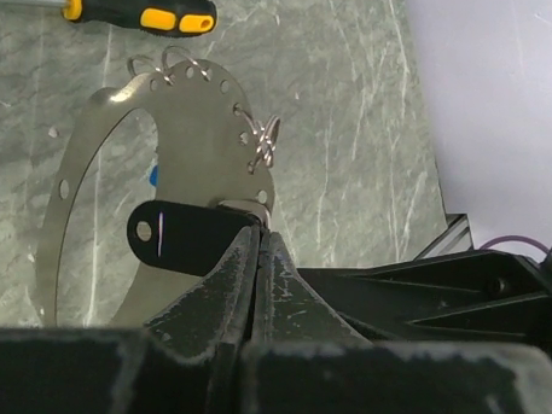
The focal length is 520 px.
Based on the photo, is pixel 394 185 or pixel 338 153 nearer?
pixel 338 153

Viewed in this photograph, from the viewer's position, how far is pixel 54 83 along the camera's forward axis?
0.947 ft

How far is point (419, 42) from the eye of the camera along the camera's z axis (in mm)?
686

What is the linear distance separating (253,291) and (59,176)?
224mm

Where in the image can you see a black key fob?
(179,234)

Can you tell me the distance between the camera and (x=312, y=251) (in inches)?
18.11

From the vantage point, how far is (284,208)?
0.434 meters

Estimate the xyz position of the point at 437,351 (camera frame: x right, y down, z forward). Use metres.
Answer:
(0.010, 0.009, 0.034)

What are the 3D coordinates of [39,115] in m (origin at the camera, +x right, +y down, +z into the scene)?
(-0.128, -0.050, 0.281)

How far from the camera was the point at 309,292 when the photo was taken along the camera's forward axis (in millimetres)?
97

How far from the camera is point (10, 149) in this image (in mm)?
269

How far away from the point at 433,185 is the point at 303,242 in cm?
27.6

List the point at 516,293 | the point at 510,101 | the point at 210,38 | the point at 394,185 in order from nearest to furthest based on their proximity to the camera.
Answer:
1. the point at 516,293
2. the point at 210,38
3. the point at 394,185
4. the point at 510,101

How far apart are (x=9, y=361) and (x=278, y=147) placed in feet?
1.320

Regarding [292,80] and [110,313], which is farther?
[292,80]

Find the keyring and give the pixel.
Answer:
(190, 121)

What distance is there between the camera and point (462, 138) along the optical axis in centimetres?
69.5

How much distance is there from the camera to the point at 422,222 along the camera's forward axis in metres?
0.632

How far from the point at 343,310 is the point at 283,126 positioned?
30.5 centimetres
